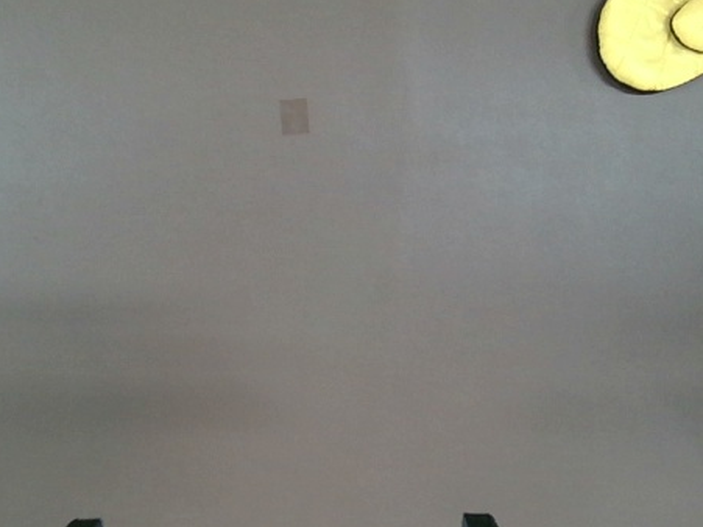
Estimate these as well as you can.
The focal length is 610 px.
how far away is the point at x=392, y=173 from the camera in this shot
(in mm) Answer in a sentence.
The distance between the lens and the point at x=392, y=173 is 537 millimeters.
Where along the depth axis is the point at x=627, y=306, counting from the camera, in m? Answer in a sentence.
The range from the camera to the point at x=627, y=306 is 0.563 meters.
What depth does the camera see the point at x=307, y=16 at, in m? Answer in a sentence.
The camera is separated from the point at x=307, y=16 by 0.521 meters.
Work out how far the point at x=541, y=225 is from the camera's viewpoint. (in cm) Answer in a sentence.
The point at x=541, y=225 is at a depth of 55.1 centimeters.
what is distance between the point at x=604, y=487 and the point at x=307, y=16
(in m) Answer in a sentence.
From the point at x=604, y=487 to the point at x=307, y=16 it is 0.511 meters.
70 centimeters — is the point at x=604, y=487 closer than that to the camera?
yep
